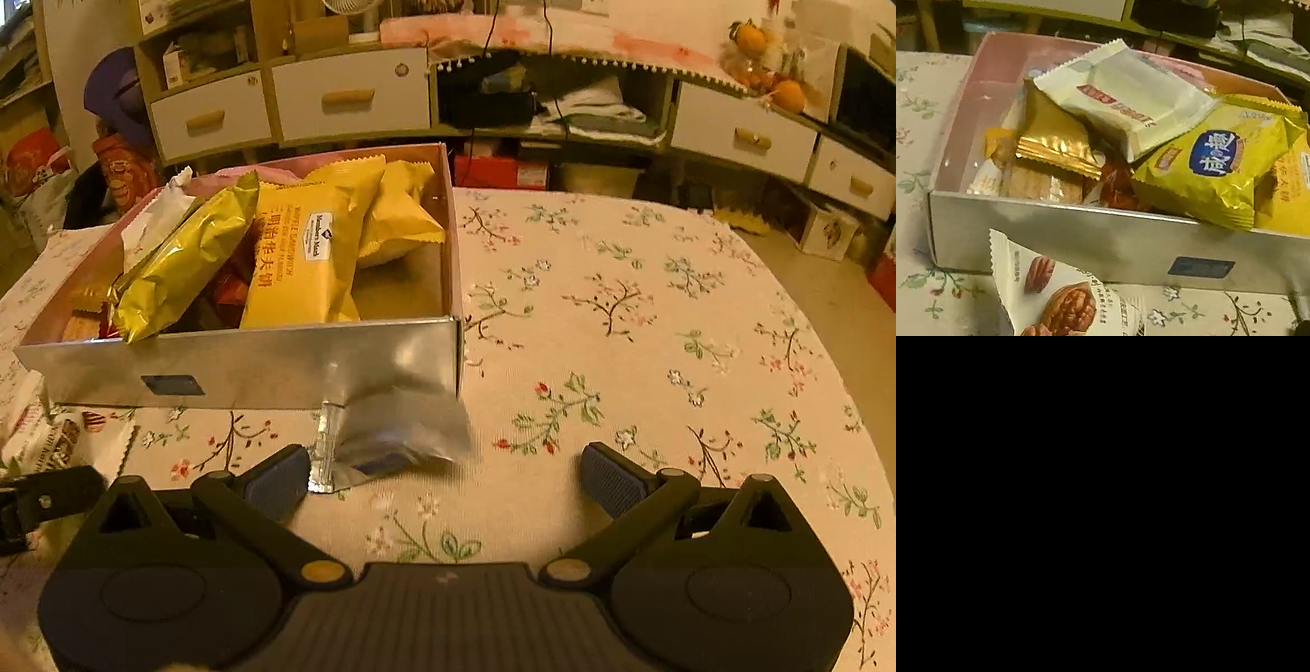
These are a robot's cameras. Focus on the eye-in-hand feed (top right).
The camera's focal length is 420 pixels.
Input: Does the silver box at pixel (1125, 251) lie farther from the camera than point (1113, 331)?
Output: yep
Input: Is point (928, 258) nearer the camera than point (1038, 89) is?
Output: yep
Input: Range to point (904, 119)? No need to be exact.
Output: about 28 centimeters
Input: What distance separates point (1303, 168) from the camera? No need to be exact.
Output: about 22 centimeters
